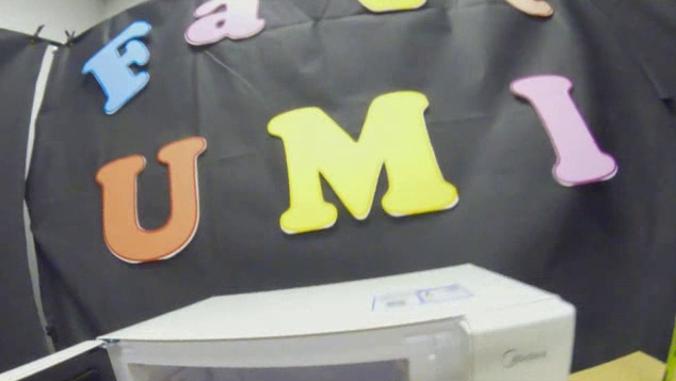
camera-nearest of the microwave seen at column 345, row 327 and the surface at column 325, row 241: the microwave seen at column 345, row 327
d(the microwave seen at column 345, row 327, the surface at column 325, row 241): 16 inches
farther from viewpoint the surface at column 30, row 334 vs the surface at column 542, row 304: the surface at column 30, row 334
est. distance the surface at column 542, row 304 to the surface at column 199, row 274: 24 inches
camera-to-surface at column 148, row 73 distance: 30 inches
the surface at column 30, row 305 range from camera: 20 inches
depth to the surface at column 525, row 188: 24 inches
